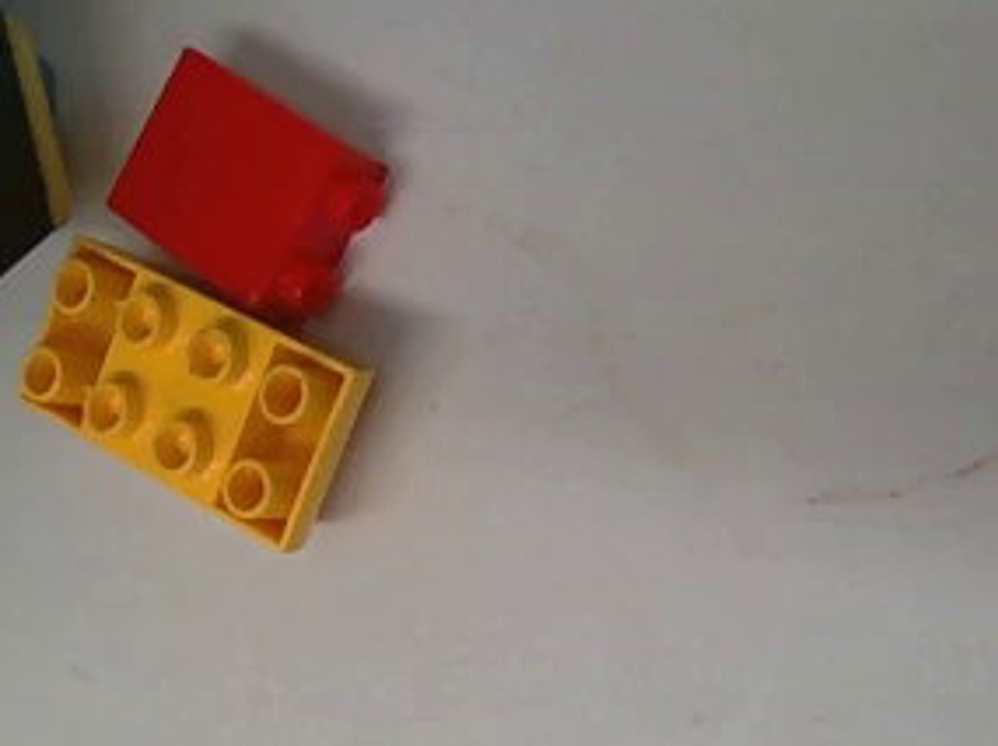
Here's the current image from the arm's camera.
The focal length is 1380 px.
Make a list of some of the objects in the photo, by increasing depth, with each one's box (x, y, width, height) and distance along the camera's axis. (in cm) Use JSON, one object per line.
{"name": "yellow toy brick", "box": [21, 238, 350, 315], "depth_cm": 22.2}
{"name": "red toy brick", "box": [109, 49, 280, 273], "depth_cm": 22.9}

